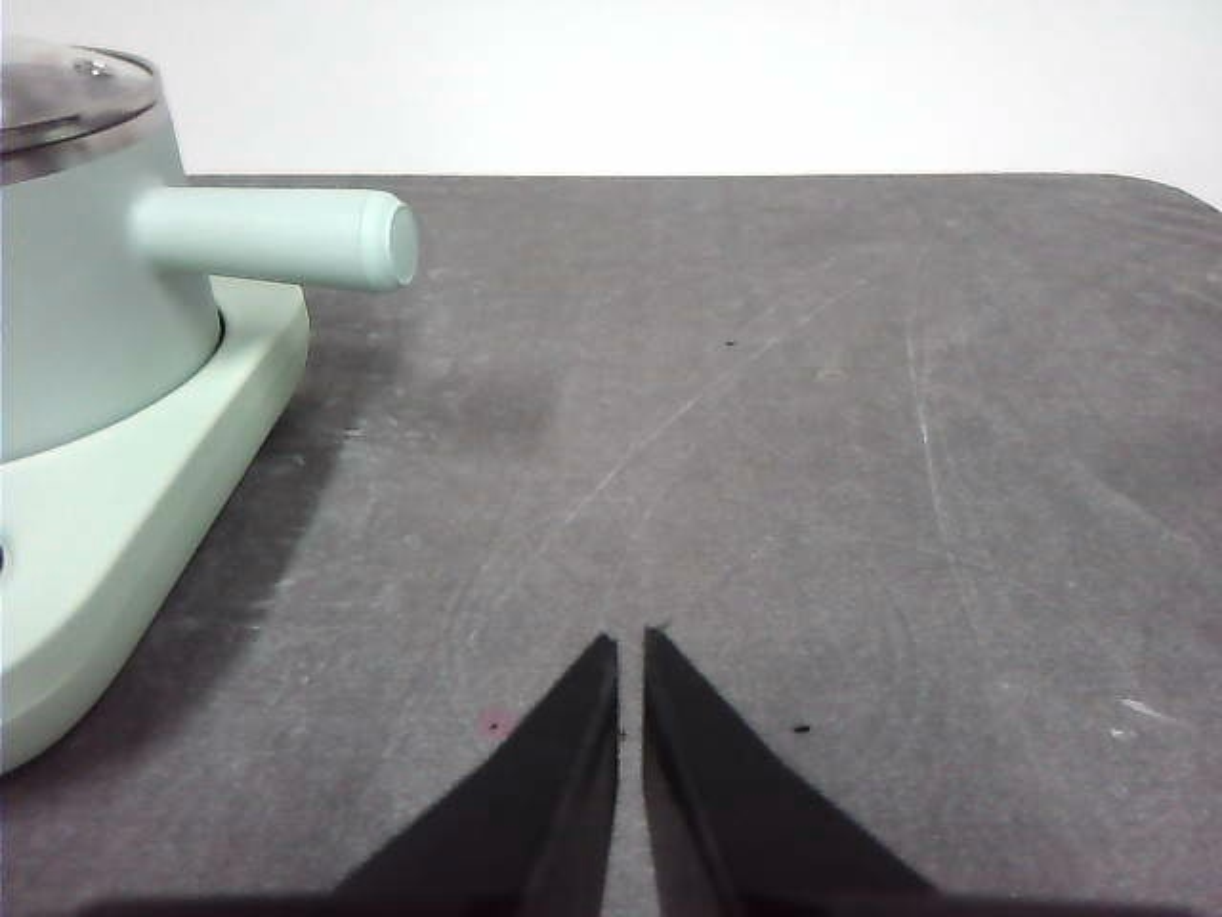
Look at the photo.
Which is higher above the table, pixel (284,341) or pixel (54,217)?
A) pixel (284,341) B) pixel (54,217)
B) pixel (54,217)
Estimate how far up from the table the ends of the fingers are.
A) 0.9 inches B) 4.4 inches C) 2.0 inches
B) 4.4 inches
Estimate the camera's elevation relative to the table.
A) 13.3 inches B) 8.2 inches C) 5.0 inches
B) 8.2 inches
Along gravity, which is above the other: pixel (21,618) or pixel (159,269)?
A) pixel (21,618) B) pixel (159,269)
B) pixel (159,269)
